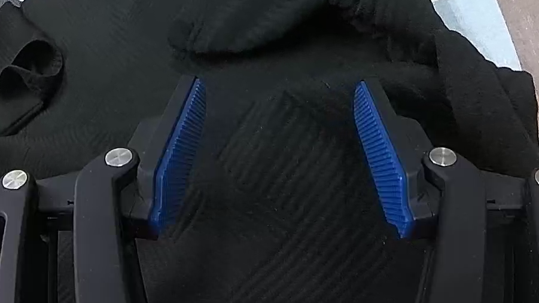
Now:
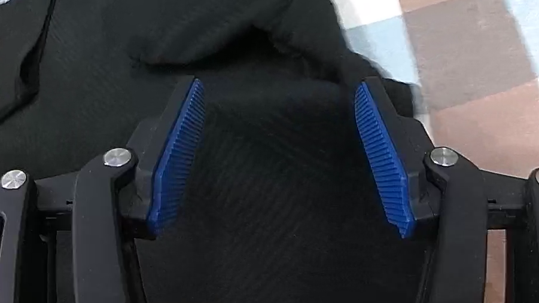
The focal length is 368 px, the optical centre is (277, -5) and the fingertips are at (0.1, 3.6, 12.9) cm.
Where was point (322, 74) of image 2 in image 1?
[414, 55]
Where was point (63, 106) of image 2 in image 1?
[94, 103]
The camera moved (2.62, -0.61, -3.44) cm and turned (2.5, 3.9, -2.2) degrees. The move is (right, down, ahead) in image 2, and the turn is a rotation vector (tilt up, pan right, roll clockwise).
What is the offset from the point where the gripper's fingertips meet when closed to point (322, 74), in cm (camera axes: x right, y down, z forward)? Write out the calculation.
Match in image 1: (414, 55)
Lens distortion: too large to triangulate
Estimated depth ≈ 20.1 cm
Right of the camera = (x − centre x) × depth / focal length = (322 − 277) × 20.1 / 368 = 2.5 cm
Down from the camera = (y − centre y) × depth / focal length = (74 − (-5)) × 20.1 / 368 = 4.3 cm
From the fingertips = (right, down, depth) − fingertips = (2.5, 4.3, 20.1) − (0.1, 3.6, 12.9) = (2.4, 0.7, 7.2) cm
Between the fingers? no
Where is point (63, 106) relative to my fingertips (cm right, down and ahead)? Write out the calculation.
Match in image 1: (94, 103)
Lens distortion: too large to triangulate
Estimated depth ≈ 26.7 cm
Right of the camera ≈ -18.5 cm
Down from the camera ≈ 9.6 cm
From the fingertips = (right, down, depth) − fingertips = (-18.5, 9.6, 26.7) − (0.1, 3.6, 12.9) = (-18.6, 6.0, 13.8) cm
Between the fingers? no
